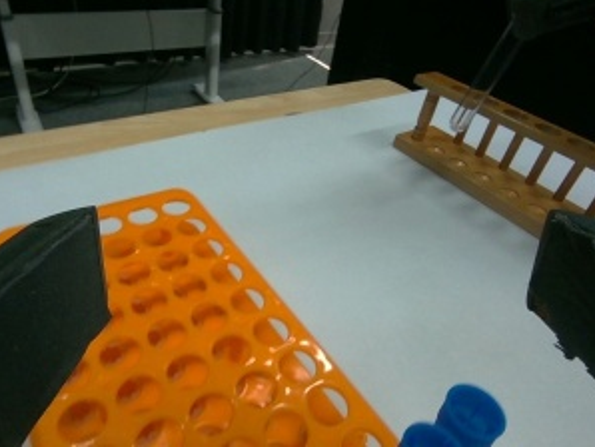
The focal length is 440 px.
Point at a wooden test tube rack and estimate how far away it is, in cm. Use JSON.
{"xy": [506, 188], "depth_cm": 42.8}
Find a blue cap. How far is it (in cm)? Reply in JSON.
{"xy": [470, 416], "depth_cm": 12.0}
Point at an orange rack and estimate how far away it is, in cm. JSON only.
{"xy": [206, 372], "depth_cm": 19.4}
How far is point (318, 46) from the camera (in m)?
2.802
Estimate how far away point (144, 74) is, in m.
2.135
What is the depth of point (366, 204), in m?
0.400
